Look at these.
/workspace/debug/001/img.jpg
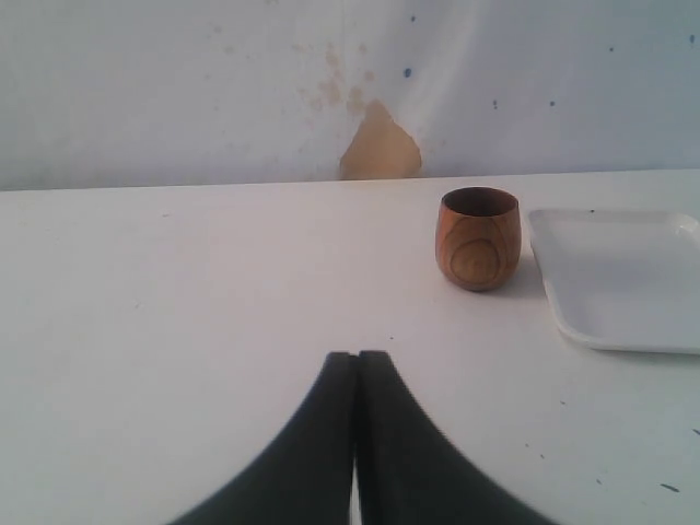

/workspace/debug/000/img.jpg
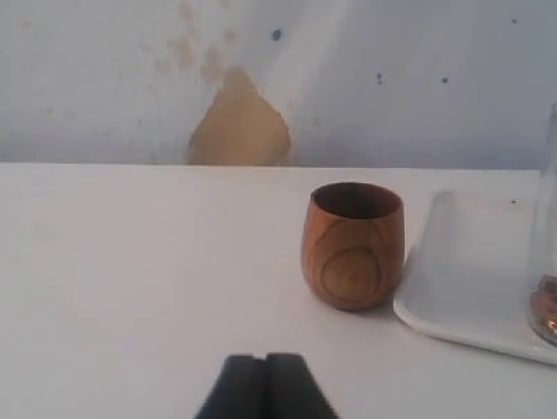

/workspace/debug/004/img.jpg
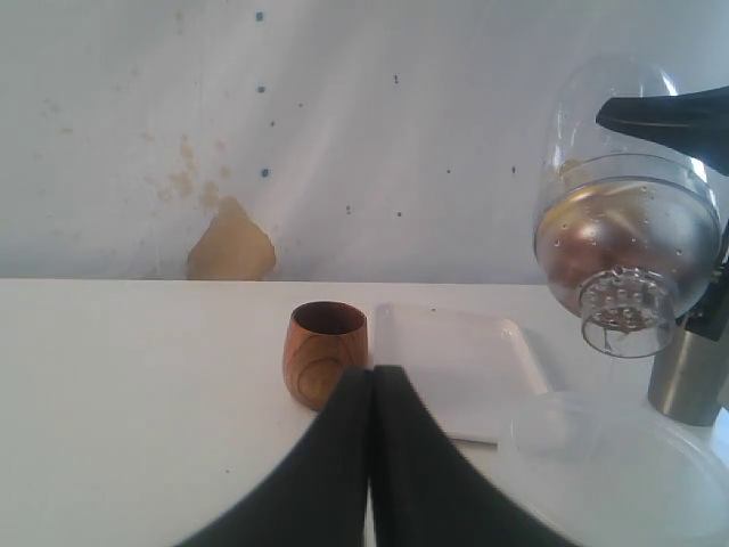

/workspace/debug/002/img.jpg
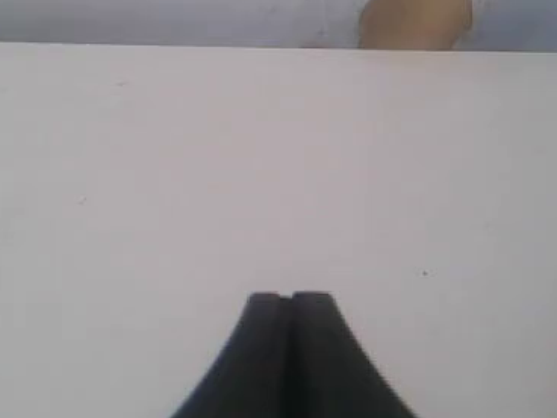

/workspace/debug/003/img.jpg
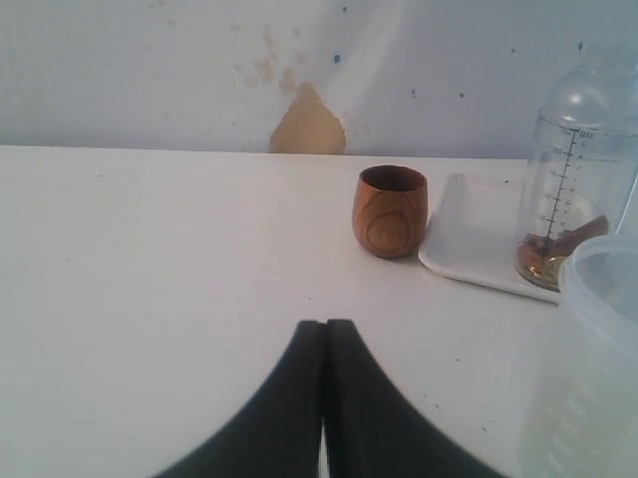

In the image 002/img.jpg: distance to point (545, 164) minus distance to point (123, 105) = -10.5 cm
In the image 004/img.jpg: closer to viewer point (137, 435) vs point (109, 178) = Point (137, 435)
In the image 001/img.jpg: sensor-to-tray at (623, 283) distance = 47.9 cm
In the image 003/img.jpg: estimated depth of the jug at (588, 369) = 20.8 cm
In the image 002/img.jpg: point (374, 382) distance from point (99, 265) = 36.5 cm
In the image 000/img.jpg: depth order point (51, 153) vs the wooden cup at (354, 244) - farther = Point (51, 153)
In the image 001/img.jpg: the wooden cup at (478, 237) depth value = 45.3 cm
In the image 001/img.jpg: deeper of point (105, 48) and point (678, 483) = Point (105, 48)
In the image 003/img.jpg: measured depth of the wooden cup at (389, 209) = 39.4 cm
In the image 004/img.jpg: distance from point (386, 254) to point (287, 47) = 25.4 cm
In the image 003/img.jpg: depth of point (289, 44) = 58.1 cm
